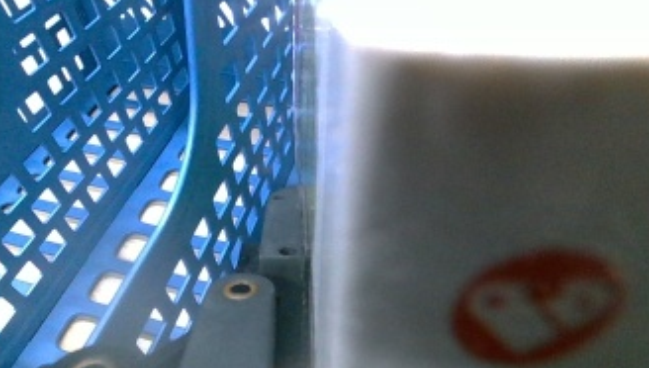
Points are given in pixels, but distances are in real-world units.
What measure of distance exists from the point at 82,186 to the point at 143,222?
0.039m

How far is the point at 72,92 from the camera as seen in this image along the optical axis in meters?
0.186

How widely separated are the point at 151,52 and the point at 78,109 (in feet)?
0.218

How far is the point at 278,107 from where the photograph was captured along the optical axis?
20.2 centimetres

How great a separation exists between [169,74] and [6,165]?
0.394ft

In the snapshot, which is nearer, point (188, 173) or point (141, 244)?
point (188, 173)

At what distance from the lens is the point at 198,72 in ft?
0.409

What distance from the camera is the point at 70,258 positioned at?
196 millimetres

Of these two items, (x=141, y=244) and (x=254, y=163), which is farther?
(x=141, y=244)

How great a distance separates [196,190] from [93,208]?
106mm

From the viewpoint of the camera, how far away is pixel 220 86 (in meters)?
0.140

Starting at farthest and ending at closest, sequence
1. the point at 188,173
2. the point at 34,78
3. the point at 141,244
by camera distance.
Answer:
the point at 141,244 → the point at 34,78 → the point at 188,173

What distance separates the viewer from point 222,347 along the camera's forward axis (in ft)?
0.200

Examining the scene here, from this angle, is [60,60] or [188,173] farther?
[60,60]

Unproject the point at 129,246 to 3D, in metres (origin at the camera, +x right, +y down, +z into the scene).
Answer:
(-0.102, 0.033, 0.216)

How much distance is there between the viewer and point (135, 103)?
9.43 inches

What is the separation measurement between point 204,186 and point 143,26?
0.133 metres

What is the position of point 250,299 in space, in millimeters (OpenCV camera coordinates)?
(-13, 20, 72)

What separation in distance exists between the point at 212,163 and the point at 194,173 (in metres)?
0.012

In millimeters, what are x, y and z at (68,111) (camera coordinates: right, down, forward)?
(-114, -32, 185)

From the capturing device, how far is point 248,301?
71mm

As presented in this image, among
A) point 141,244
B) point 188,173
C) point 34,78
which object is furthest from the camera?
point 141,244

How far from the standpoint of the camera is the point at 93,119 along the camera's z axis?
0.661 feet
